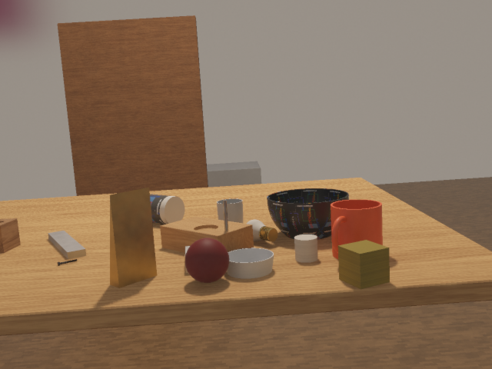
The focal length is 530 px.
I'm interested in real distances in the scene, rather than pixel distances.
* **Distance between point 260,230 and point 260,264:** 18 cm
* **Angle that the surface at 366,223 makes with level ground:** 90 deg
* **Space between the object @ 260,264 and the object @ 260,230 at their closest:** 9 cm
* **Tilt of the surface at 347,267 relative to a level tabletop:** 90 deg
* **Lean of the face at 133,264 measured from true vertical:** 0 deg
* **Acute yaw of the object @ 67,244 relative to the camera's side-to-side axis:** 60 deg
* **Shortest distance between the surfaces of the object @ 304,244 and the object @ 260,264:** 5 cm
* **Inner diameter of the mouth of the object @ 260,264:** 8 cm
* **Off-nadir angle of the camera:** 81 deg
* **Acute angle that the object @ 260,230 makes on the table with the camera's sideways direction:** 52 deg
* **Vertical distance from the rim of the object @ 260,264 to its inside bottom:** 2 cm
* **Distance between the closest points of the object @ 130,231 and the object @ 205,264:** 6 cm
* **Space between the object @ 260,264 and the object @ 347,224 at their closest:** 9 cm
